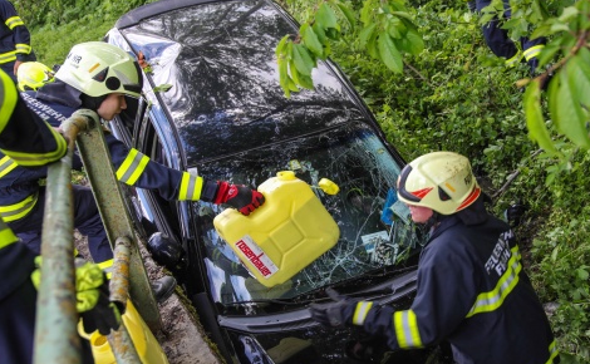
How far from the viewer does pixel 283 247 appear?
9.22ft

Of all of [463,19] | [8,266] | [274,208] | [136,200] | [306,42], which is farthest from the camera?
[463,19]

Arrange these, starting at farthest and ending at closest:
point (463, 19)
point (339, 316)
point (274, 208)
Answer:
point (463, 19) > point (274, 208) > point (339, 316)

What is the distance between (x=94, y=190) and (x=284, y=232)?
34.6 inches

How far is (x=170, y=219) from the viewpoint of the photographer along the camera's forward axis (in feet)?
11.6

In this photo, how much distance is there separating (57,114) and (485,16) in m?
2.24

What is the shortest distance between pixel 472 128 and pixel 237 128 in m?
2.15

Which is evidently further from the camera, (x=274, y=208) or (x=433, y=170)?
(x=274, y=208)

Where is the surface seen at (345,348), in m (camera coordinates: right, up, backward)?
(0.22, -0.72, -2.63)

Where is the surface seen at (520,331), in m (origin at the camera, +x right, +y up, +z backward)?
(0.84, -0.56, -2.21)

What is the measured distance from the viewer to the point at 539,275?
3.64 metres

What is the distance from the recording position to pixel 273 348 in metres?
2.68

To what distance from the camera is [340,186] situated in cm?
320

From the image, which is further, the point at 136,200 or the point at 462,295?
the point at 136,200

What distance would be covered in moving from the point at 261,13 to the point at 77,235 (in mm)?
2064

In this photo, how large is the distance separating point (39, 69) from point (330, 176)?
2.45m

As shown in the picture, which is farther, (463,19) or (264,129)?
(463,19)

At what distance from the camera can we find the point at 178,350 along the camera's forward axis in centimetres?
277

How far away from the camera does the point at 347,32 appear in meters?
5.87

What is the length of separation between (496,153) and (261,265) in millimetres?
2429

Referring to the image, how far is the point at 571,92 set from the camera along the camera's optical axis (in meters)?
1.07

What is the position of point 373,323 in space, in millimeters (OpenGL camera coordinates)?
(285, -512, -2188)

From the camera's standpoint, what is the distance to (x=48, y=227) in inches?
44.0
